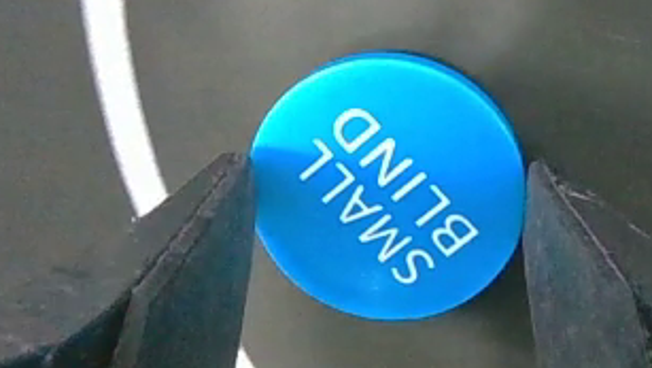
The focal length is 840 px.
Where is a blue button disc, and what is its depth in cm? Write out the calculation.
Pixel: (385, 160)
Opposite edges: (387, 54), (387, 318)
Apparent size = 318 − 54 = 264 px
Actual size ≈ 4.9 cm
Distance = focal length × actual size / apparent size = 840 × 4.9 / 264 = 15.6 cm
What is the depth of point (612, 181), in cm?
14.8
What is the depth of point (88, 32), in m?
0.172
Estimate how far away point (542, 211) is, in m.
0.121
